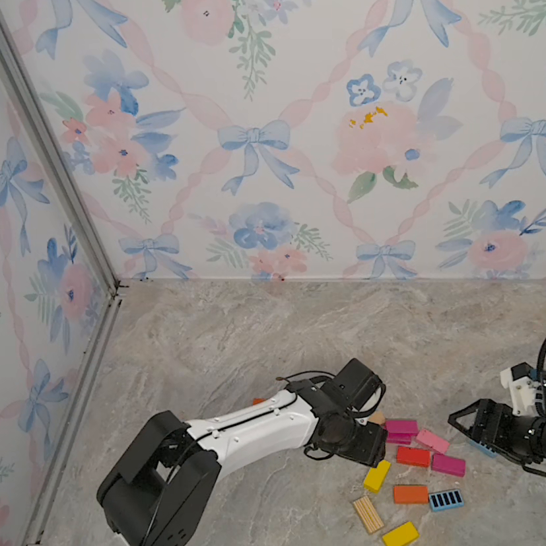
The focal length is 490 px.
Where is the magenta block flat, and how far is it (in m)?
(442, 462), 0.935 m
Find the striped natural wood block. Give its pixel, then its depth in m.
(370, 517), 0.861 m
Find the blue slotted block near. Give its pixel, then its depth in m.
(451, 499), 0.882 m
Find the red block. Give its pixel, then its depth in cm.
(409, 455), 94.6 cm
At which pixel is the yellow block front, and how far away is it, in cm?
(407, 533), 85.2 cm
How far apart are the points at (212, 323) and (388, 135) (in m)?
0.564
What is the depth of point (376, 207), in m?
1.107
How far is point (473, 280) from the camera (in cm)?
127.2
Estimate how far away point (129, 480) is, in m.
0.491
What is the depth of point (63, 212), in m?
1.059
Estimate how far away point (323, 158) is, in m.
1.023
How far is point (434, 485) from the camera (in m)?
0.911
